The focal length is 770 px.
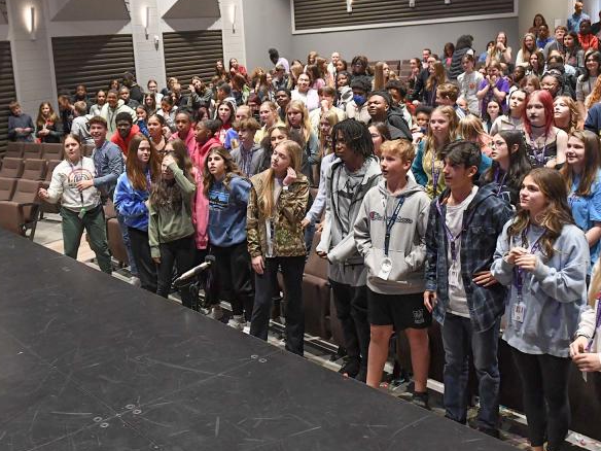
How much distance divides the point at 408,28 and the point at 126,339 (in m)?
14.2

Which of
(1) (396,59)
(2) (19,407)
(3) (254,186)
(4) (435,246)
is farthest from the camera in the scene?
(1) (396,59)

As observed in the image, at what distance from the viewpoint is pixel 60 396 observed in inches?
115

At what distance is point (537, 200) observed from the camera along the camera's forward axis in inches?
128

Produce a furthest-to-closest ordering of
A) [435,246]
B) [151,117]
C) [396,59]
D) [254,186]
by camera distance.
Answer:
[396,59] → [151,117] → [254,186] → [435,246]

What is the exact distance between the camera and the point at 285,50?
18.5m

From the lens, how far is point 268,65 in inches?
705

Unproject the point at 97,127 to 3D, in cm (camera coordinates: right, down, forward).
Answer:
(-169, -82, 627)

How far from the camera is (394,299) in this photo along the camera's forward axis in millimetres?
3937

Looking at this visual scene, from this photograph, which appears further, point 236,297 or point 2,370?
point 236,297

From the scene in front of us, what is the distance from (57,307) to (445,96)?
400 cm

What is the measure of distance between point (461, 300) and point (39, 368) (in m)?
1.91

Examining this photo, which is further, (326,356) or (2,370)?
(326,356)

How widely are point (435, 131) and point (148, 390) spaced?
284 cm

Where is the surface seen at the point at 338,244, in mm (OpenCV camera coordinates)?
(200, 102, 4176)

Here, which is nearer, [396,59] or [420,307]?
[420,307]

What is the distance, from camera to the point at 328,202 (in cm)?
433

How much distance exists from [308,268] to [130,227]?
1.41 metres

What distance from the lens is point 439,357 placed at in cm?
424

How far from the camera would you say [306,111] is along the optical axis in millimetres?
6806

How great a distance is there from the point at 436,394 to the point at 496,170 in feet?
4.23

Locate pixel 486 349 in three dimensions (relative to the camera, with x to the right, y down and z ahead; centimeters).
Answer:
(83, 56, 356)

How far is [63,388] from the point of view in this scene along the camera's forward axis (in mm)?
2990
